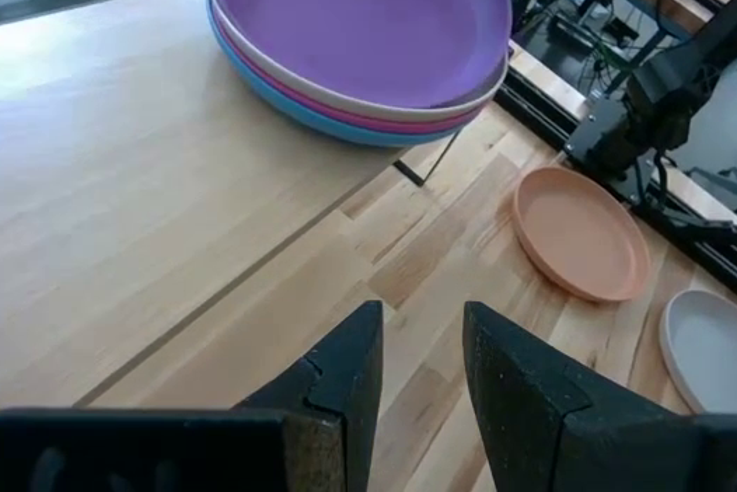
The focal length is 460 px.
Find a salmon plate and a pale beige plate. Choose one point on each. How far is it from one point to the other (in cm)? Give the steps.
Salmon plate: pixel (582, 231), depth: about 57.0 cm
Pale beige plate: pixel (736, 353), depth: about 54.9 cm
Gap in the image plane: about 23.5 cm
Depth gap = 57.0 - 54.9 = 2.1 cm
Total distance = sqrt(gap in the image plane^2 + depth gap^2) = sqrt(23.5^2 + 2.1^2) = 23.6 cm
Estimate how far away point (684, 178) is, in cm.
73.3
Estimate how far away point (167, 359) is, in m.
0.33
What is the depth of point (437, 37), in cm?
32.9
